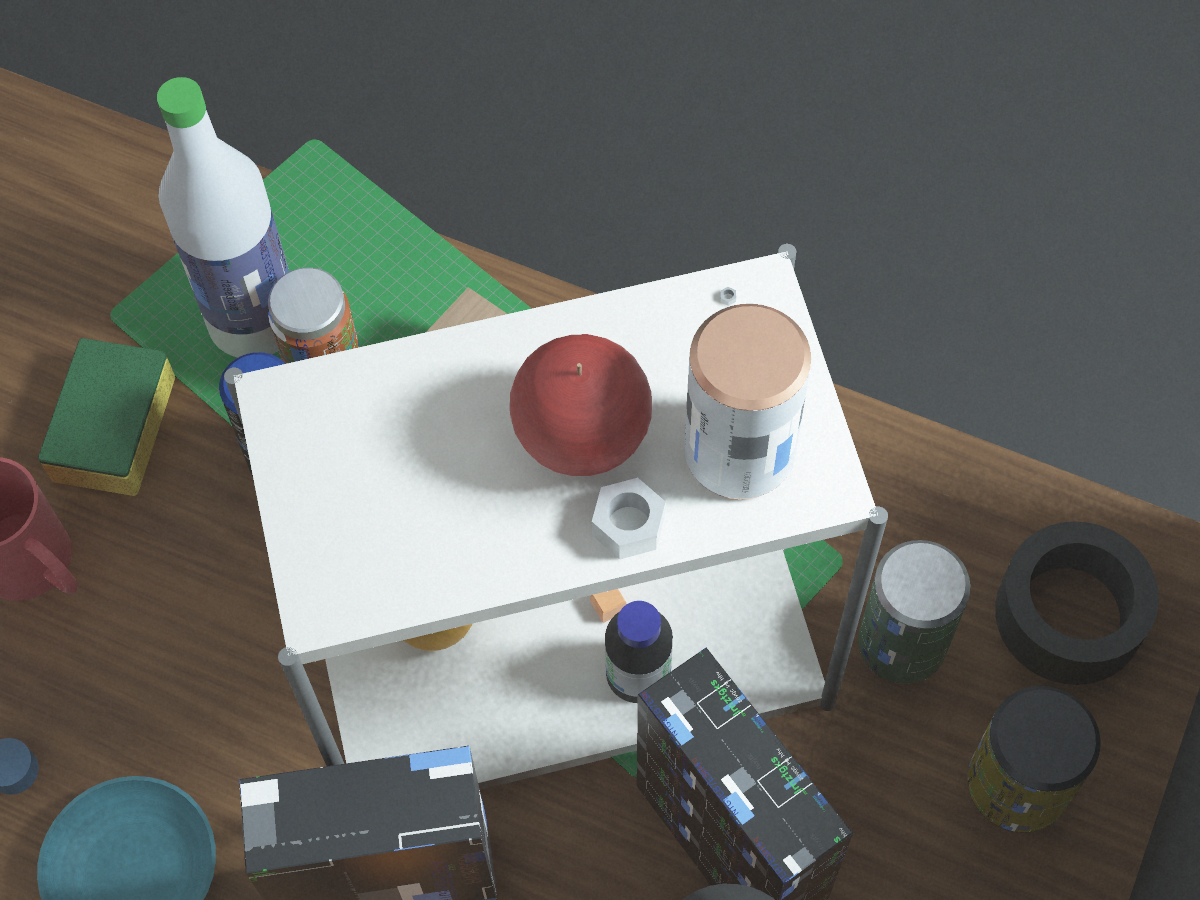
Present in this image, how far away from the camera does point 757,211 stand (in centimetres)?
239.8

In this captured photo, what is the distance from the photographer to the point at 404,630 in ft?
3.77

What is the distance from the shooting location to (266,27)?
2528 millimetres

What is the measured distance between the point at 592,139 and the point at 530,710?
1.14 m

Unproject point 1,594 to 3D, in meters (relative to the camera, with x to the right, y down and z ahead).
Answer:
(-0.452, 0.109, 1.513)

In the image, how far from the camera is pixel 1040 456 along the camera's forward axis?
7.379 feet

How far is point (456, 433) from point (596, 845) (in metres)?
0.38

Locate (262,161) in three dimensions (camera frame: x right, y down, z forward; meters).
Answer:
(-0.411, -0.351, 2.439)

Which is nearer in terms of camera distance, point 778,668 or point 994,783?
point 994,783

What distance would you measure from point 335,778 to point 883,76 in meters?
1.49

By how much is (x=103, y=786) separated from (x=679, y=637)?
428mm

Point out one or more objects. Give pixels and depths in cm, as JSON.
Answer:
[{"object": "nut", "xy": [622, 499], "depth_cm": 116.8}, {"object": "can", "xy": [745, 400], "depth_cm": 107.2}]

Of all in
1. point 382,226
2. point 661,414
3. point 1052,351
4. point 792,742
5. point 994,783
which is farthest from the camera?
point 1052,351

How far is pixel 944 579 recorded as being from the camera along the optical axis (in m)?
1.39

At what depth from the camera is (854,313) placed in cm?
233.4

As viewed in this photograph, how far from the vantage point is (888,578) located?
1388 mm

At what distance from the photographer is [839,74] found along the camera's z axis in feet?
8.15

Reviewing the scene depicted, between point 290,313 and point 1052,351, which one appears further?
point 1052,351
